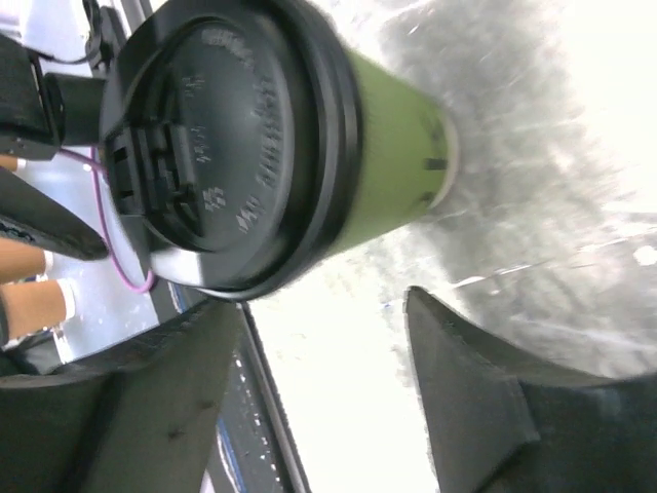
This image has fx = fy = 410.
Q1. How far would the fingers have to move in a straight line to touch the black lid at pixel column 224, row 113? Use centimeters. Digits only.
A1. 7.4

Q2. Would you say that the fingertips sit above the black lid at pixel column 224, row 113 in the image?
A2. no

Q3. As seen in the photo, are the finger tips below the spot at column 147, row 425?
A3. no

